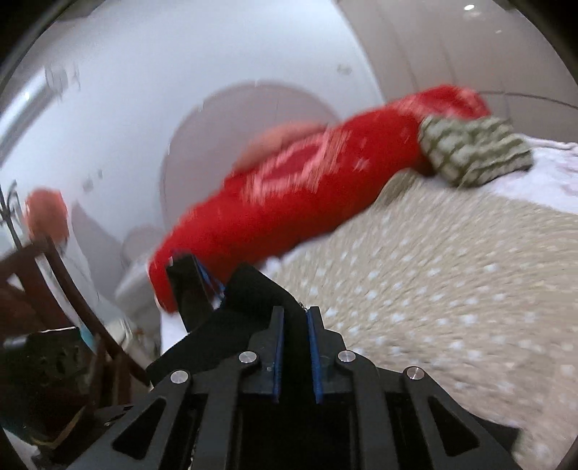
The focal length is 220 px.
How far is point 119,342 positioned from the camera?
0.704 m

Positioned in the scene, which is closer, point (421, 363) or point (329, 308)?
point (421, 363)

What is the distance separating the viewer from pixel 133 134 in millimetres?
1006

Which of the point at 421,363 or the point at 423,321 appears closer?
the point at 421,363

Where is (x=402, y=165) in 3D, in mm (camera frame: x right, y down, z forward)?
(288, -233, 484)

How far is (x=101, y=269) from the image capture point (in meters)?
1.108

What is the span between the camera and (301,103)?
1383 mm

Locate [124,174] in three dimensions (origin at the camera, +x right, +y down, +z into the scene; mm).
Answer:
(-1054, -523, 1053)

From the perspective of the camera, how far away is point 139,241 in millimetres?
1160

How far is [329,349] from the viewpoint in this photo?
3.30 inches

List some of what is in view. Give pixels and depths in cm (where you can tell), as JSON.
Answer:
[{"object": "red bolster", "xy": [306, 187], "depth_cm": 49.0}, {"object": "green spotted cushion", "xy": [473, 148]}, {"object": "pants", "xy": [253, 289]}, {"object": "wooden chair", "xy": [65, 282]}]

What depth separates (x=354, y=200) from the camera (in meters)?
0.484

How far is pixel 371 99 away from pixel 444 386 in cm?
236.9

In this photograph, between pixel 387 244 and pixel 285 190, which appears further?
pixel 285 190

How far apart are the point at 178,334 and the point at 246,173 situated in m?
0.836

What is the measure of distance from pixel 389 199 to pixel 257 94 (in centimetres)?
131.5

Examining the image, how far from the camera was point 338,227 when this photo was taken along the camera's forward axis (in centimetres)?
49.5

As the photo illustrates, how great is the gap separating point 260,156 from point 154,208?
0.802 metres
